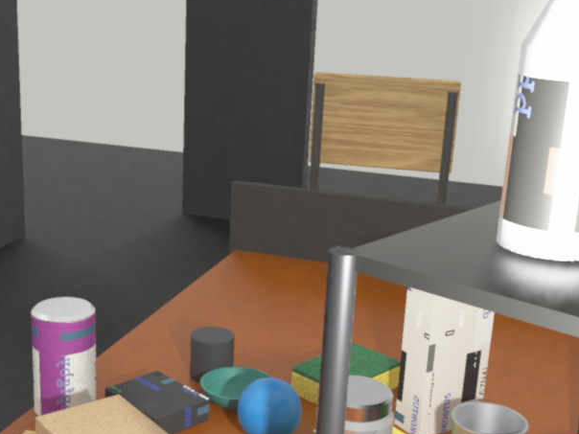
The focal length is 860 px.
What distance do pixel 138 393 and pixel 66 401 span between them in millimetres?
77

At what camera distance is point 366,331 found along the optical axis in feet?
3.96

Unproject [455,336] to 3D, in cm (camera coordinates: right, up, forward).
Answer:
(17.4, -12.6, 90.7)

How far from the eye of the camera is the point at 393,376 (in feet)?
3.36

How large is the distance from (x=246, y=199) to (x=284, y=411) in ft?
2.28

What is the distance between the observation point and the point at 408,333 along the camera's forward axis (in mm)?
912

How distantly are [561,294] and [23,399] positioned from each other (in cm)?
208.9

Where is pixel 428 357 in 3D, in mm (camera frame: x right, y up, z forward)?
(143, -145, 891)

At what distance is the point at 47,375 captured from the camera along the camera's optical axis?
0.89 m

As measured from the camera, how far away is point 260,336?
1.16 meters

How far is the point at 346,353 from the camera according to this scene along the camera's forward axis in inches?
18.16

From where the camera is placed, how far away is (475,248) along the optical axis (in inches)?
18.55

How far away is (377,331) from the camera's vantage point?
1.20 m

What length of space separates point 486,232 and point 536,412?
1.841ft

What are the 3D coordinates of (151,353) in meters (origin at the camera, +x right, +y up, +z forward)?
(-0.176, -0.174, 1.092)

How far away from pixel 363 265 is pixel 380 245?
0.03m

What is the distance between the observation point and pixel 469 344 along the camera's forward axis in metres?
0.92
